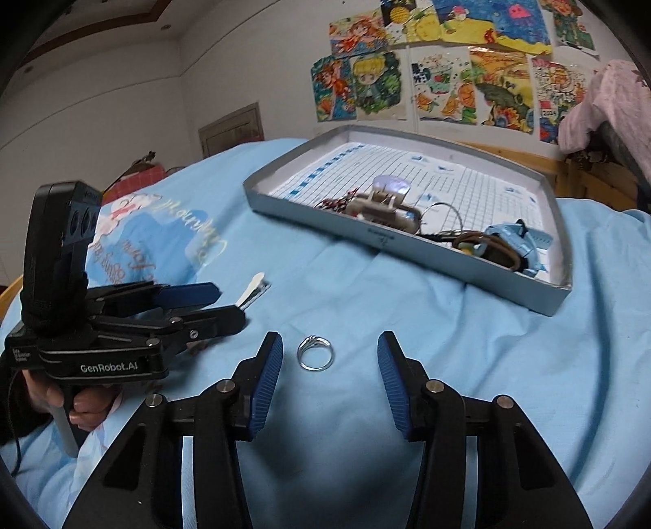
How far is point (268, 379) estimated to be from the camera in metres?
0.086

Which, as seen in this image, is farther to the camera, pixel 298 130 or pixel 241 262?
pixel 298 130

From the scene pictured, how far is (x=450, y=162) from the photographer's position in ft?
1.049

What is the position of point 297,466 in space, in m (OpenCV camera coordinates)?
(-0.013, 0.081, 0.082)

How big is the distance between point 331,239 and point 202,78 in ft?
7.518

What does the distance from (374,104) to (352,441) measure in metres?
1.226

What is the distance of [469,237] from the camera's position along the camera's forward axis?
6.45 inches

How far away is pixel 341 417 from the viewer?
0.099 m

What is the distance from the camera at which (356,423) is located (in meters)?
0.096

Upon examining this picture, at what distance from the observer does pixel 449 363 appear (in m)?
0.117

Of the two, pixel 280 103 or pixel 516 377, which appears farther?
pixel 280 103

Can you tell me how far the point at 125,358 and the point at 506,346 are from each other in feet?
0.622

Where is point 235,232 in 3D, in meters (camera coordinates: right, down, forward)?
(-0.106, -0.049, 0.271)

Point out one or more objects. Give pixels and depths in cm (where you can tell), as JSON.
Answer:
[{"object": "wooden bed rail", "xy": [509, 155], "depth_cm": 69.3}, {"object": "shallow grey tray", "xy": [407, 252], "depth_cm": 18.8}, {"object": "clip", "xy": [254, 293], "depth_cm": 18.8}, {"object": "silver ring", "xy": [315, 353]}]

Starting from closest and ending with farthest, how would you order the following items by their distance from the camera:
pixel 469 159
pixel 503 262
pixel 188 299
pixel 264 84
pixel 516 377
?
pixel 516 377 < pixel 503 262 < pixel 188 299 < pixel 469 159 < pixel 264 84

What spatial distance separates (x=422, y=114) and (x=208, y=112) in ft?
5.720

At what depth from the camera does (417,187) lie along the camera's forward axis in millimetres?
271

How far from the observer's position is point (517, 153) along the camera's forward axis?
2.192ft
